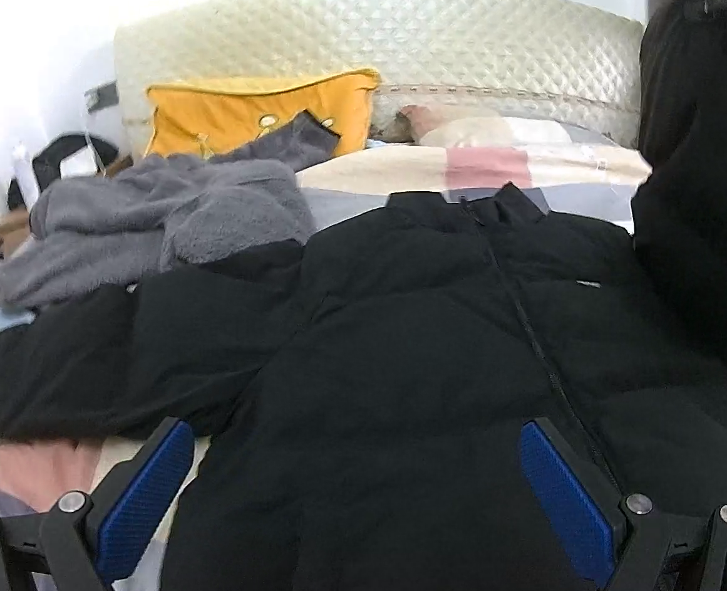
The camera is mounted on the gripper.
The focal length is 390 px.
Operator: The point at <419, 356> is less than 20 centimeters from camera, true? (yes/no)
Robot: no
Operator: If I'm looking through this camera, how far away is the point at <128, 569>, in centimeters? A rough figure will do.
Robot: About 6 centimeters from the camera.
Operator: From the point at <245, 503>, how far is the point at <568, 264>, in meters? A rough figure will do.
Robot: ~0.40 meters
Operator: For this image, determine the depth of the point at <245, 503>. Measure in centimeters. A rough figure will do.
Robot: Estimated at 21 centimeters.
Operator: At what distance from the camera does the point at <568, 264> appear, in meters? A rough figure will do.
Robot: Close to 0.40 meters.
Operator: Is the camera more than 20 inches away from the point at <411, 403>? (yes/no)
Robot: no
